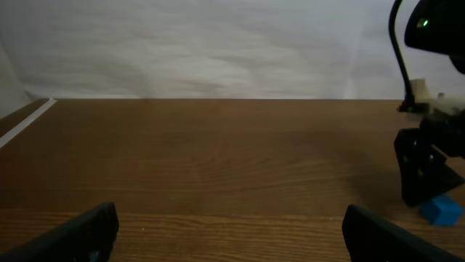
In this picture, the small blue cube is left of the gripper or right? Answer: Right
